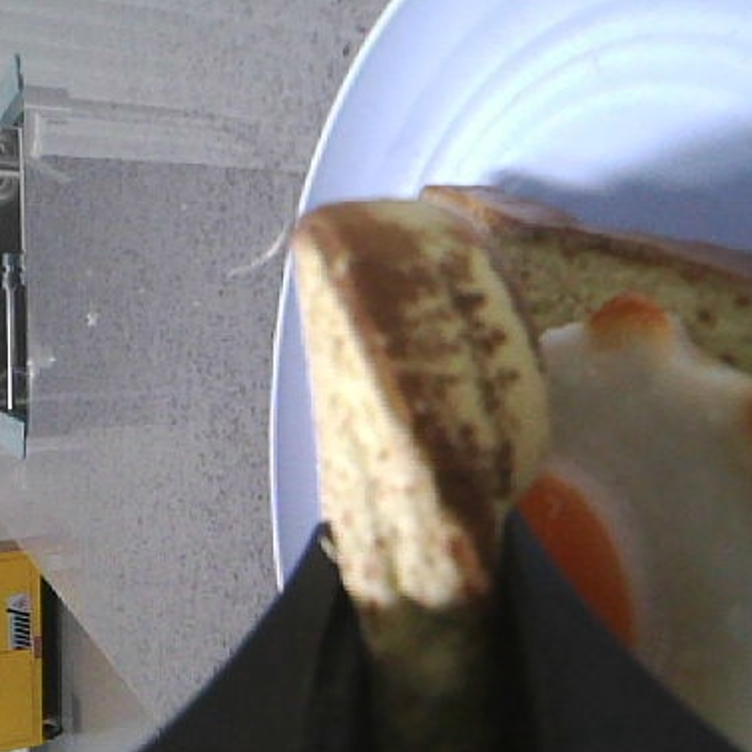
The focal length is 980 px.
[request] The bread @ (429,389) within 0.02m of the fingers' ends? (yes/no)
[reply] No.
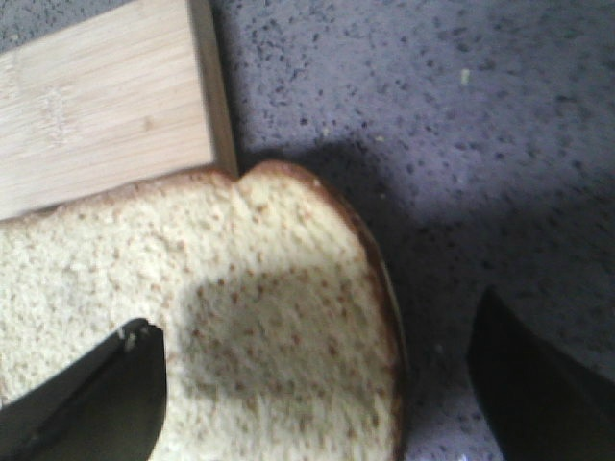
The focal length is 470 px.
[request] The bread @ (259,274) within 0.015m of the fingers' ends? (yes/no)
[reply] No.
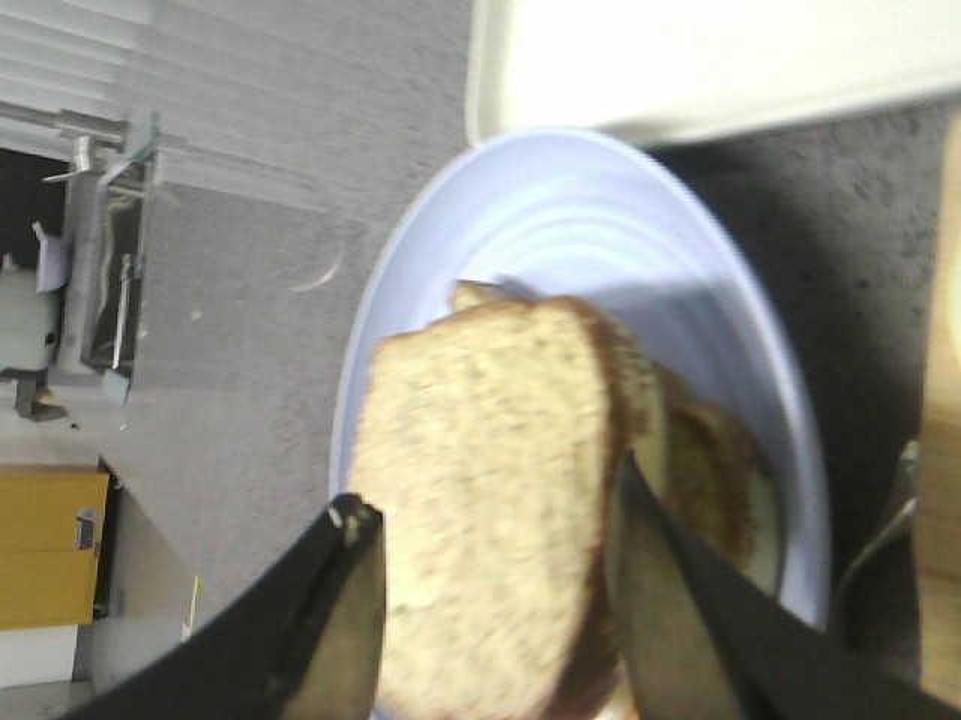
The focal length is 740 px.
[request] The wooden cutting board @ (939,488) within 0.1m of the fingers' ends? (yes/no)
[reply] Yes.
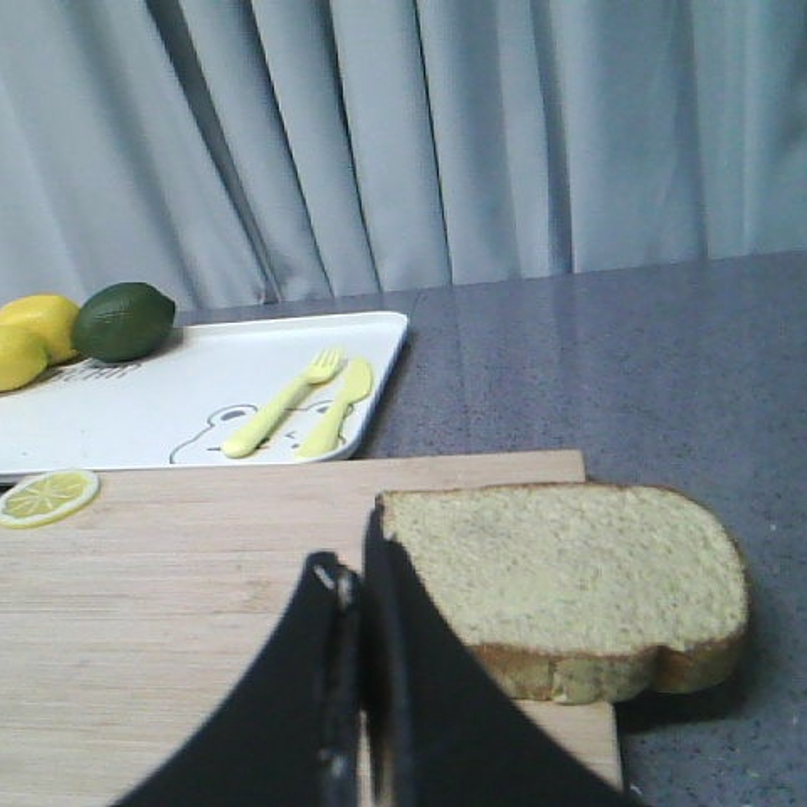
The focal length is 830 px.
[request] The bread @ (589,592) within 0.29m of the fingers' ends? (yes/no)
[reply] Yes.
